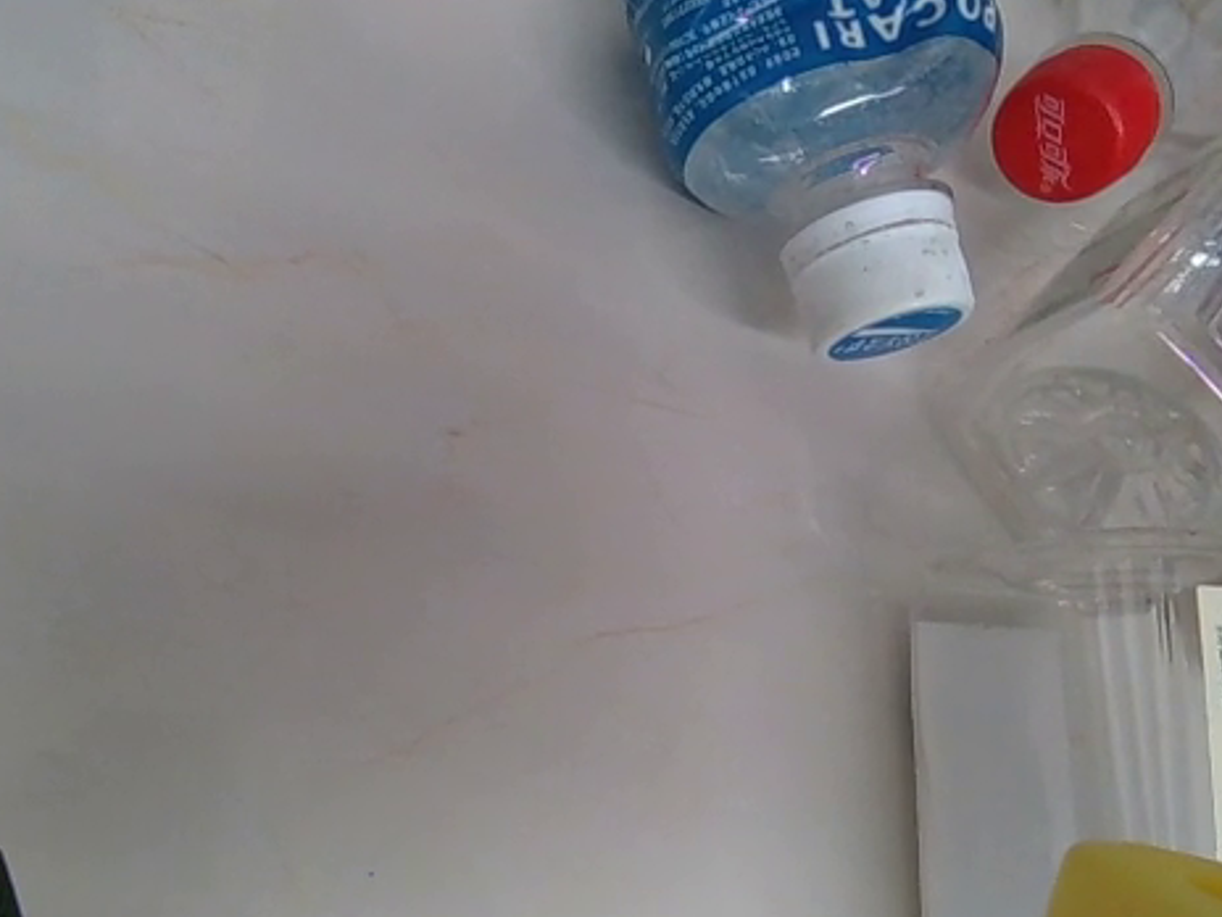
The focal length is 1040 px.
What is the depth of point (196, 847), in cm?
15.7
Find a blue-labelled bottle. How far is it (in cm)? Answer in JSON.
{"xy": [815, 14], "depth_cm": 18.0}
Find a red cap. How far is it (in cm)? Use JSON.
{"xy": [1075, 119], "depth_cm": 21.5}
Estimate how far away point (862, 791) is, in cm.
20.0
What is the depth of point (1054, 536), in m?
0.222
